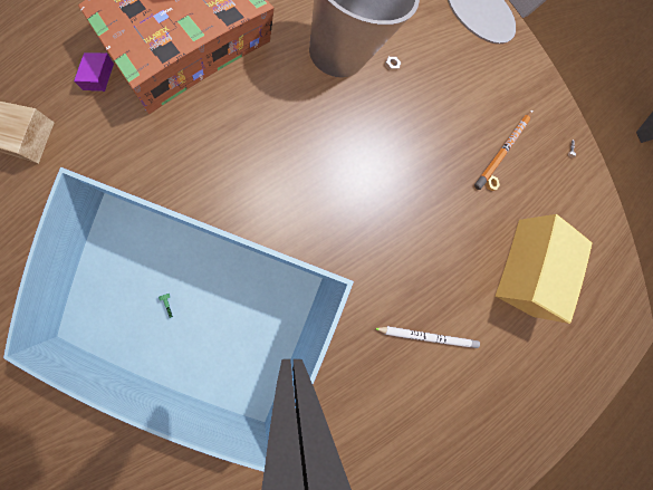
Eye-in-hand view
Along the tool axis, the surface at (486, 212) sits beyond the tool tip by 0.21 meters.
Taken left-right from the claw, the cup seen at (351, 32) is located 0.05 meters right.
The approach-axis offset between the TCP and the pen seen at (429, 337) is 0.16 meters.
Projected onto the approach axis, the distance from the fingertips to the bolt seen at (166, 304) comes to 0.16 meters.
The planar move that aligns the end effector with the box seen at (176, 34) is 0.08 meters left and 0.17 meters up.
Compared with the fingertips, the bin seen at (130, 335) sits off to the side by 0.13 meters left.
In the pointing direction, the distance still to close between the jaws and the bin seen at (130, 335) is 0.15 meters.
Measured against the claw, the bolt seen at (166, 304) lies left.
